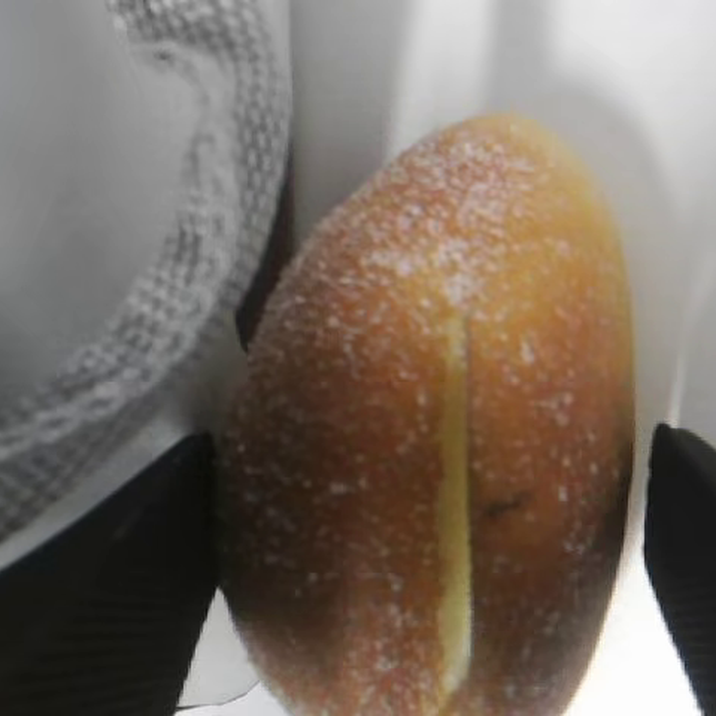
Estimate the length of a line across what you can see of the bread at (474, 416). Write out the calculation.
Physical size: about 6.0 cm
Opposite edges: (230, 416), (631, 416)
Size in the image = 631 - 230 = 401 px
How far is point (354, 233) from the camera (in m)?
0.108
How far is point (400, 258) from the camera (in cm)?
10.3
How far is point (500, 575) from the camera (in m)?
0.093
